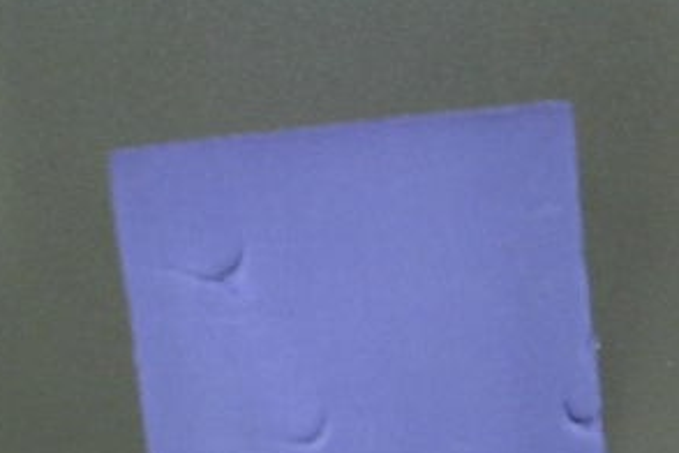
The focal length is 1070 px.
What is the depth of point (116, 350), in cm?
20.1
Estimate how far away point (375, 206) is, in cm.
13.9
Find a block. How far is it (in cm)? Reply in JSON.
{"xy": [359, 294], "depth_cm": 14.0}
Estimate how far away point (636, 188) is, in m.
0.198
